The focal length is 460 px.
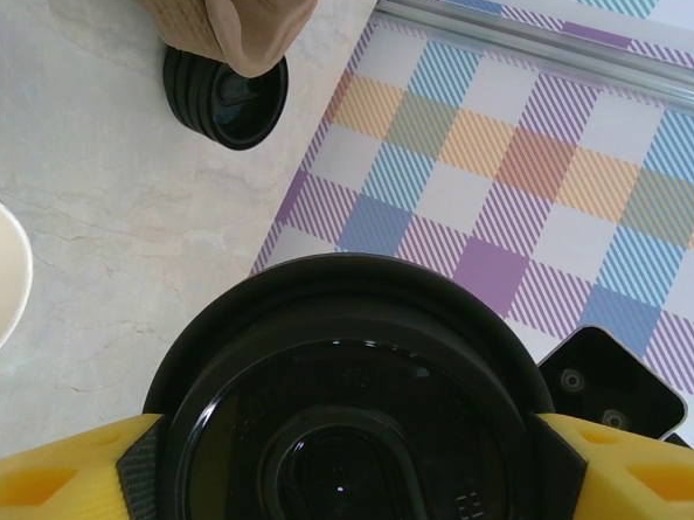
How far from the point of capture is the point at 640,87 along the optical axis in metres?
0.633

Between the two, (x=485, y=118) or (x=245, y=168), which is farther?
(x=485, y=118)

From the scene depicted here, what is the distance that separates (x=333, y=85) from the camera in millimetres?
638

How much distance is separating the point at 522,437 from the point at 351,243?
0.614 metres

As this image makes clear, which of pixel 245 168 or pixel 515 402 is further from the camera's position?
pixel 245 168

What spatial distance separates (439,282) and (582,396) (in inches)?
4.12

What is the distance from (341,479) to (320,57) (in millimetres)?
571

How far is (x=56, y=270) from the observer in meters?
0.324

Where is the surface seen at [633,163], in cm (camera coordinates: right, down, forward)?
(39.9, -13.5, 63.6)

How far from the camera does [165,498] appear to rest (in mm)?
82

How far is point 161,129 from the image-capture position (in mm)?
365

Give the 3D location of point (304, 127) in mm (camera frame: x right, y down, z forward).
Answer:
(-56, -174, 607)

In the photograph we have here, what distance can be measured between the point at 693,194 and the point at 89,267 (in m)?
0.724

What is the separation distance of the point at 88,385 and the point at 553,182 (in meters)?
0.622

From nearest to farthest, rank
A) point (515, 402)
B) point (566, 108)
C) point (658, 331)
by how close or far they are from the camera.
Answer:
point (515, 402) → point (658, 331) → point (566, 108)

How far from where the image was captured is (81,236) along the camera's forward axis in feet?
1.089

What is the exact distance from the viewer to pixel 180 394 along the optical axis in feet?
0.299

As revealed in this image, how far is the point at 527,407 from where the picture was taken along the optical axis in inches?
3.59

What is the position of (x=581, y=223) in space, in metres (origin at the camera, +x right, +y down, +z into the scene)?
(0.327, -0.051, 0.638)

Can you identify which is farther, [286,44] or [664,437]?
[286,44]

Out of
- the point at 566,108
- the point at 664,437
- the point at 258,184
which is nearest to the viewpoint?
the point at 664,437

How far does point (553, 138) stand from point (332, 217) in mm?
342

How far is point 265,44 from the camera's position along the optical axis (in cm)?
28.5
